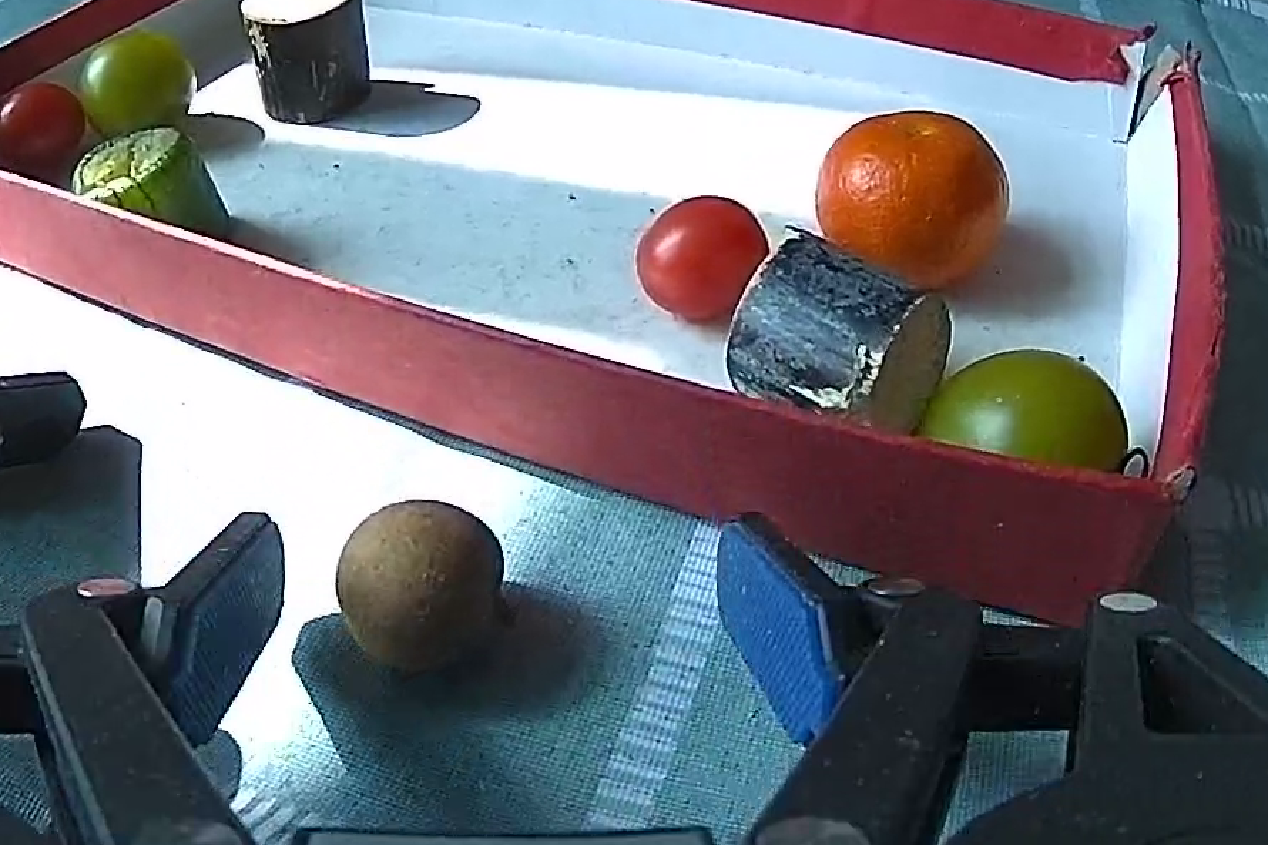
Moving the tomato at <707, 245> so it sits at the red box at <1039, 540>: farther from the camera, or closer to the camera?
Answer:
Closer.
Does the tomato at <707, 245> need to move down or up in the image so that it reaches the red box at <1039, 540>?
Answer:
Down.
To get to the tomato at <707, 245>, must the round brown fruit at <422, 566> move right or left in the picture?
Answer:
Right.
